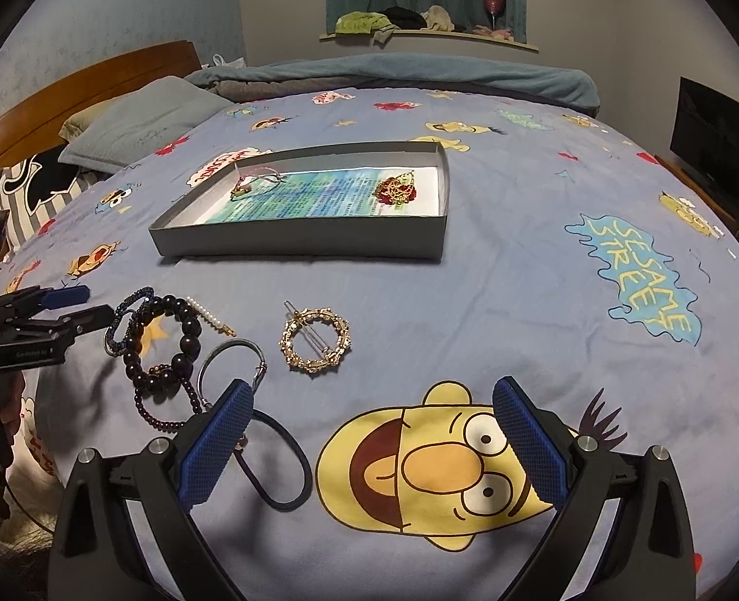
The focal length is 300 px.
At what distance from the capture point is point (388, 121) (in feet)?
1.79

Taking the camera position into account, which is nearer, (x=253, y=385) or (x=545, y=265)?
(x=253, y=385)

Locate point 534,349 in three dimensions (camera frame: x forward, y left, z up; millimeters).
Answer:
(147, -92, -28)

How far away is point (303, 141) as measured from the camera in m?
0.49

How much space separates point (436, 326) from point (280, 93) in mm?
1247

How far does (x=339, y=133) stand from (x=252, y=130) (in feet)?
0.94

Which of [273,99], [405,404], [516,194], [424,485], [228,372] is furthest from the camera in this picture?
[273,99]

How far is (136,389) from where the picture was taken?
0.17 m

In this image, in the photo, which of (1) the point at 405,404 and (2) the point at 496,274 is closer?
(1) the point at 405,404

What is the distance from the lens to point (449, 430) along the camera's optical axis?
132 mm

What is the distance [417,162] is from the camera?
13.18 inches

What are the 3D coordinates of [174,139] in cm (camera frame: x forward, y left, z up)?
(69.6, 61.5, 50.9)

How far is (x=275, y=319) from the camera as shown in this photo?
18.7 centimetres

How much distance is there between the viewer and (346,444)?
133mm

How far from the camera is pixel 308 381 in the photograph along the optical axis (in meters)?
0.16

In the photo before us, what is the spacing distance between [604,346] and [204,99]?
1.44 meters

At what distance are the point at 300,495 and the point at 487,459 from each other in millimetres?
91

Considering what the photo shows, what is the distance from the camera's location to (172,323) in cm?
20.1

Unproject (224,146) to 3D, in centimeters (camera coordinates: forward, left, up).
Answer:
(56.1, 33.1, 35.0)

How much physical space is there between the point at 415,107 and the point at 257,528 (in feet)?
2.73

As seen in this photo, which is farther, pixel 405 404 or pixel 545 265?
pixel 545 265

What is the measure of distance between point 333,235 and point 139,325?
18.0 centimetres

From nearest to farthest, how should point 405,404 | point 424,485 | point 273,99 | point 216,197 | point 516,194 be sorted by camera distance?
1. point 424,485
2. point 405,404
3. point 516,194
4. point 216,197
5. point 273,99
